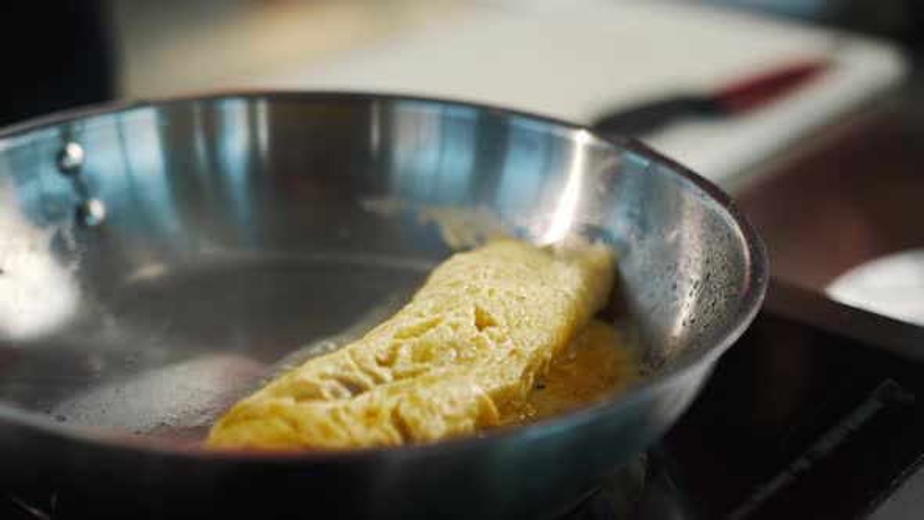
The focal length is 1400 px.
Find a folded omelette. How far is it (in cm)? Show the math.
Location: (434, 356)
Edge pixels: (215, 447), (613, 268)
Size in pixels = sqrt((613 - 215)^2 + (447 - 268)^2) = 436 px
Actual size ≈ 15.0 cm
Depth = focal length * actual size / size in pixels = 1400 * 15.0 / 436 = 48.2 cm
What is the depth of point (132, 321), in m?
0.54
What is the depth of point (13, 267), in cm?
53.6
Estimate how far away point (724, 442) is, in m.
0.49
